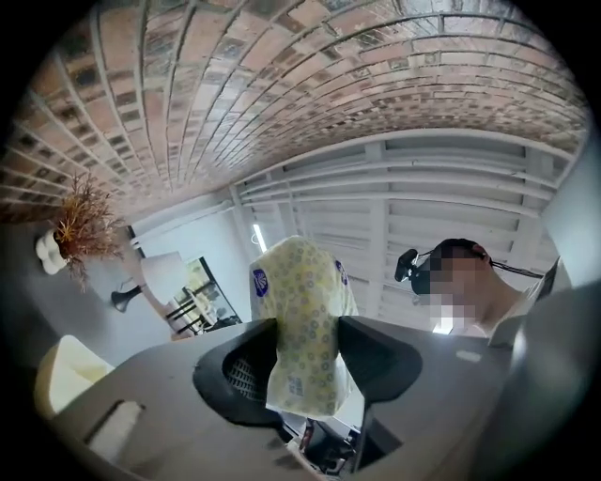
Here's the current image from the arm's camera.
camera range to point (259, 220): 3.54 m
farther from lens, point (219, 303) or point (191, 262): point (219, 303)
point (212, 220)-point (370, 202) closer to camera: point (370, 202)
